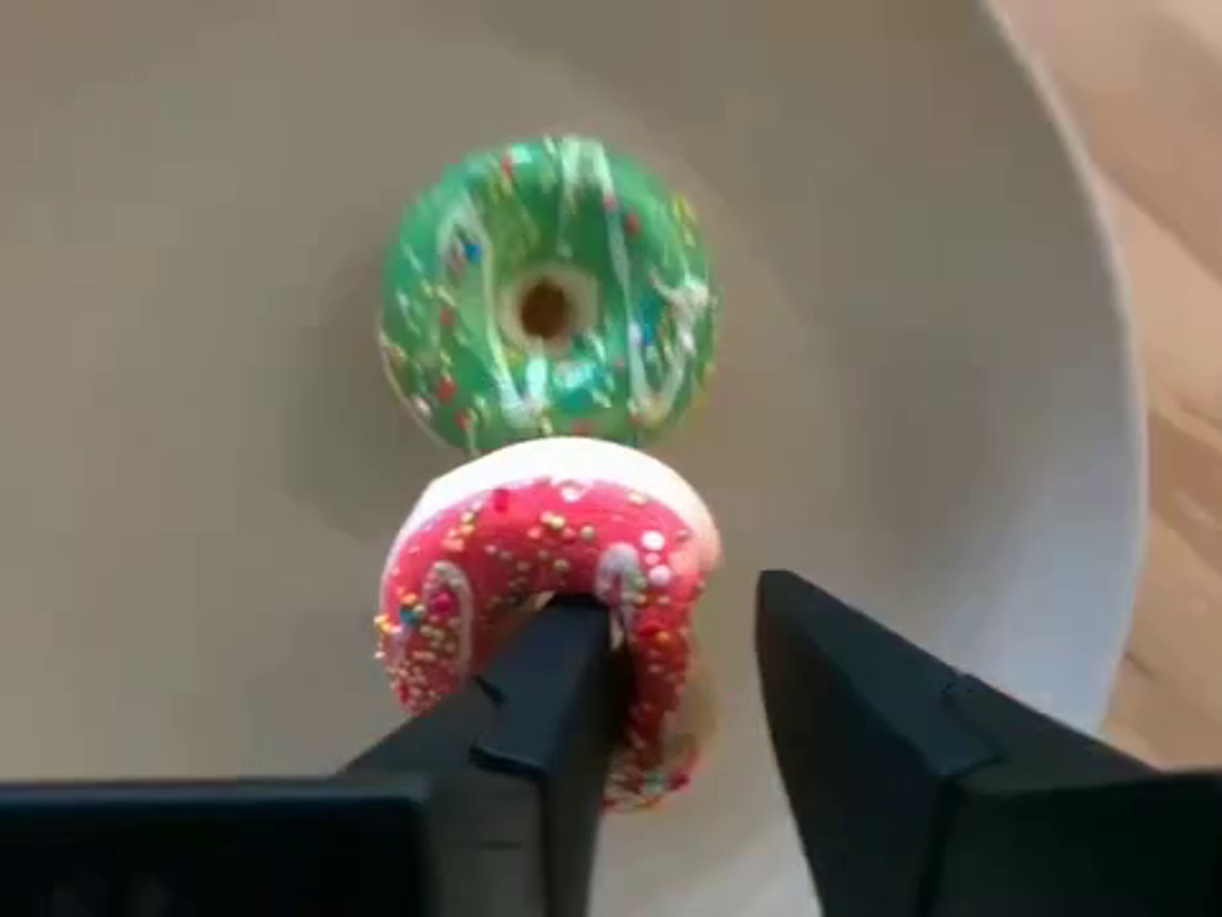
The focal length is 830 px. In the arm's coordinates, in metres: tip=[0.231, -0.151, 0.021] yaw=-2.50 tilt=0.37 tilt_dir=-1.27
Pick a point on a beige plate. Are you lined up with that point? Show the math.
Beige plate: pixel (92, 383)
Where the gripper would land: (697, 601)
Gap right in the image ≈ -0.086 m
Gap up in the image ≈ 0.030 m
Image right, in the arm's axes = (cos(yaw), sin(yaw)) = (cos(-2.50), sin(-2.50)) = (-0.801, -0.598)
Image up, in the arm's axes = (-sin(yaw), cos(yaw)) = (0.598, -0.801)
Move = gap right × image right + gap up × image up = -0.086 × (-0.801, -0.598) + 0.030 × (0.598, -0.801) = (0.087, 0.027) m
Target = tip + move = (0.231, -0.151) + (0.087, 0.027) = (0.318, -0.124) m
Length of the move = √(0.087² + 0.027²) = 0.091 m
Lined up (within 0.02 m)? 0.091 ≥ 0.02, so no
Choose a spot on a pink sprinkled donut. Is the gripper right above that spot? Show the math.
Pink sprinkled donut: pixel (528, 599)
Where the gripper would land: (697, 601)
Gap right in the image ≈ -0.023 m
Gap up in the image ≈ 0.003 m
Image right, in the arm's axes = (cos(yaw), sin(yaw)) = (cos(-2.50), sin(-2.50)) = (-0.801, -0.598)
Image up, in the arm's axes = (-sin(yaw), cos(yaw)) = (0.598, -0.801)
Move = gap right × image right + gap up × image up = -0.023 × (-0.801, -0.598) + 0.003 × (0.598, -0.801) = (0.020, 0.011) m
Target = tip + move = (0.231, -0.151) + (0.020, 0.011) = (0.251, -0.140) m
Length of the move = √(0.020² + 0.011²) = 0.023 m
Lined up (within 0.02 m)? 0.023 ≥ 0.02, so no
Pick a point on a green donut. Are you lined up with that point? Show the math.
Green donut: pixel (548, 291)
Where the gripper would land: (697, 601)
Gap right in the image ≈ -0.019 m
Gap up in the image ≈ 0.042 m
Image right, in the arm's axes = (cos(yaw), sin(yaw)) = (cos(-2.50), sin(-2.50)) = (-0.801, -0.598)
Image up, in the arm's axes = (-sin(yaw), cos(yaw)) = (0.598, -0.801)
Move = gap right × image right + gap up × image up = -0.019 × (-0.801, -0.598) + 0.042 × (0.598, -0.801) = (0.040, -0.022) m
Target = tip + move = (0.231, -0.151) + (0.040, -0.022) = (0.271, -0.173) m
Length of the move = √(0.040² + (-0.022)²) = 0.046 m
Lined up (within 0.02 m)? 0.046 ≥ 0.02, so no
